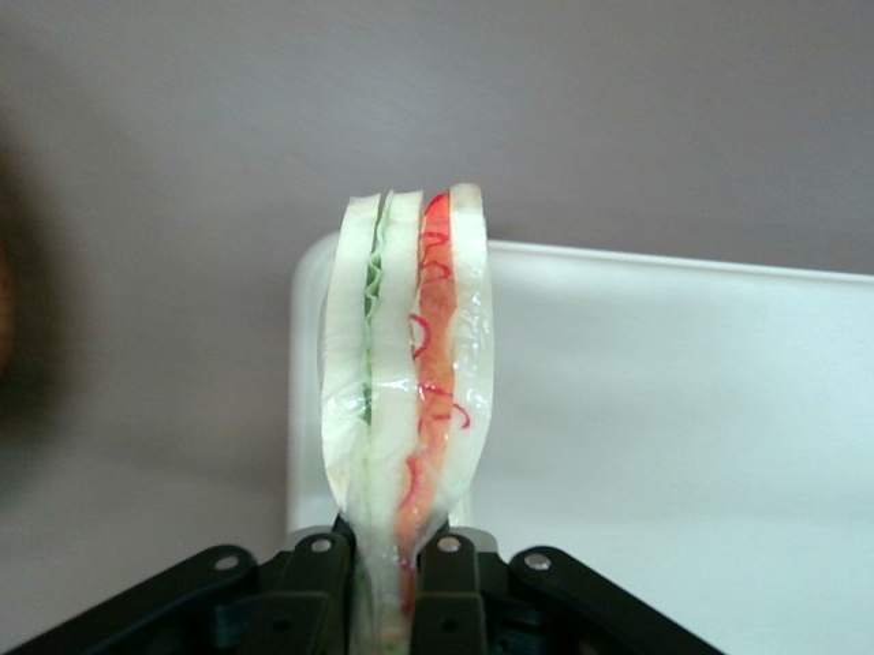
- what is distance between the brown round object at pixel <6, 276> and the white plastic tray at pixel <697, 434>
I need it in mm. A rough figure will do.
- 360 mm
